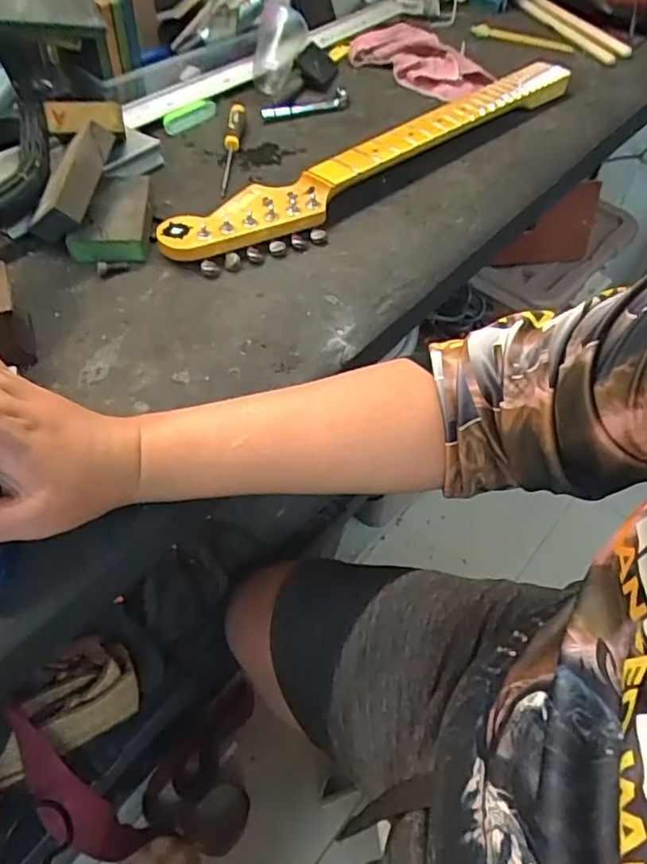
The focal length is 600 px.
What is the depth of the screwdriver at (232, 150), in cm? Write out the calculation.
Edge pixels: (240, 104), (222, 198)
Physical size parallel to the image plane ≈ 10.9 cm
Size in the image = √((240 − 222)² + (198 − 104)²) = 96 px
Depth = focal length × physical size ÷ size in the image = 600 × 10.9 ÷ 96 = 68.1 cm
